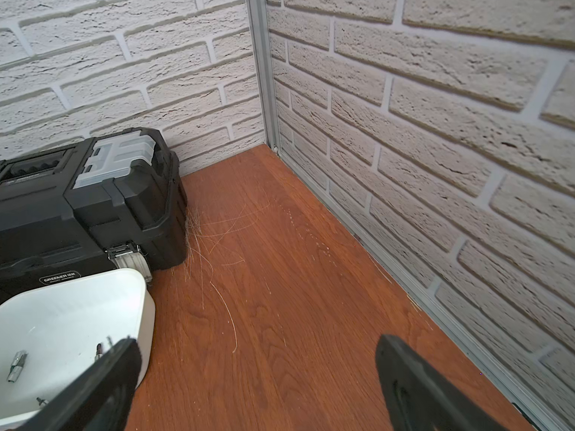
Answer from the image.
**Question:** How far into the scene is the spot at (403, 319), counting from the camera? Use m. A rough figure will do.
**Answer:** 0.36

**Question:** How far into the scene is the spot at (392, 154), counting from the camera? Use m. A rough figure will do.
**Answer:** 0.36

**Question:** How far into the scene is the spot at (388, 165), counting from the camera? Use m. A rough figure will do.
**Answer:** 0.38

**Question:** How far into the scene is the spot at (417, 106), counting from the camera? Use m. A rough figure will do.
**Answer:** 0.30

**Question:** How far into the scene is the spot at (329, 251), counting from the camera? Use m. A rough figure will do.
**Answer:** 0.44

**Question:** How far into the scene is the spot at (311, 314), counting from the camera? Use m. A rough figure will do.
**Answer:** 0.37

